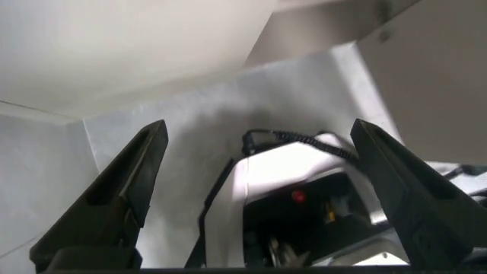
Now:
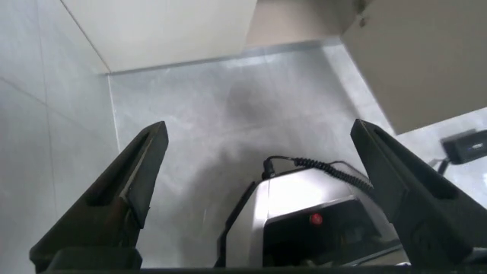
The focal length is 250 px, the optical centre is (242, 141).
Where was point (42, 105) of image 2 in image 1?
out of view
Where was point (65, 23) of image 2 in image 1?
out of view
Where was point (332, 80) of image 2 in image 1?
[340, 87]
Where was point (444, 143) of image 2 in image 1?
hidden
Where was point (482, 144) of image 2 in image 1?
out of view
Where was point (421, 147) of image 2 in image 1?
hidden
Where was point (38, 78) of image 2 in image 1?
out of view
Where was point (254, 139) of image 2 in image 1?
hidden
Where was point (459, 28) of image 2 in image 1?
out of view
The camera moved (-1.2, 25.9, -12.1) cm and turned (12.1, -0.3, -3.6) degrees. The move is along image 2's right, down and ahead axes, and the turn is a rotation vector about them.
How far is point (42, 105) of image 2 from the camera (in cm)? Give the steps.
Same point in image 1: out of view, so can't triangulate
Depth ≈ 38.3 cm
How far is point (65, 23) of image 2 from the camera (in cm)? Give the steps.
Same point in image 1: out of view, so can't triangulate
Depth ≈ 45.6 cm
